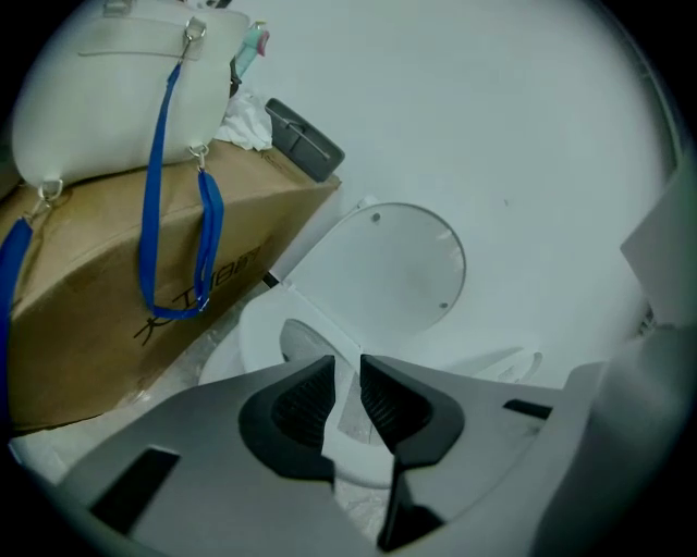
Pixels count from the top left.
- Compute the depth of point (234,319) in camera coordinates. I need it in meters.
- 0.644 meters.
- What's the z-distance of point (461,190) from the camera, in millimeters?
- 433 millimeters.
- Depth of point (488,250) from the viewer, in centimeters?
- 49.5 centimeters.
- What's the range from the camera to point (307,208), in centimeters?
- 46.9 centimeters.
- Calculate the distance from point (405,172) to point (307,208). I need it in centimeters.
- 32.7 centimeters.
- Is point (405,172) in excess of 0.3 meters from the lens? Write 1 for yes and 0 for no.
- 1
